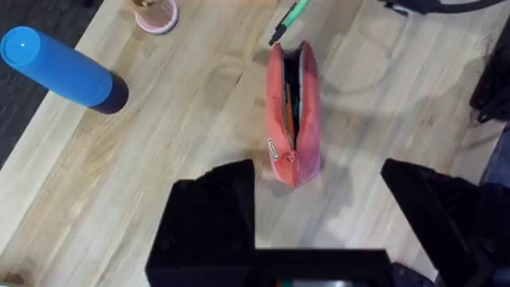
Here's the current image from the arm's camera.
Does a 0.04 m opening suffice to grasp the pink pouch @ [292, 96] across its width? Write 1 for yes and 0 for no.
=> 0
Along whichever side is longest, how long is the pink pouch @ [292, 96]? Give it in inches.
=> 8.8 in
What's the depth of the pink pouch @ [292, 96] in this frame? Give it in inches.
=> 18.2 in
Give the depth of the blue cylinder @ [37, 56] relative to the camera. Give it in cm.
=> 35.5 cm
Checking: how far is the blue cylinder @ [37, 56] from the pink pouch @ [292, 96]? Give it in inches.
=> 13.6 in
